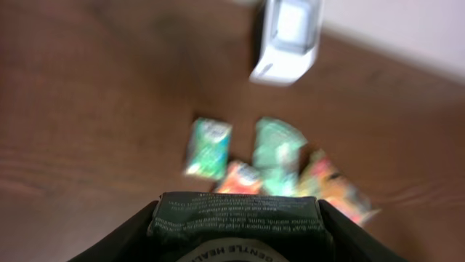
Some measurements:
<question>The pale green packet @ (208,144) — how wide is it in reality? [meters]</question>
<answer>0.051 m.</answer>
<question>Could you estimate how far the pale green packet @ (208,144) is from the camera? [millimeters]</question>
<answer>316 mm.</answer>
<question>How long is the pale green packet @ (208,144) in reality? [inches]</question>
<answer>3.1 in.</answer>
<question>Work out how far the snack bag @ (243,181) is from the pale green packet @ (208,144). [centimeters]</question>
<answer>7.0 cm.</answer>
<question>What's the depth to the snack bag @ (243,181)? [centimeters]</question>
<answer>32.7 cm.</answer>
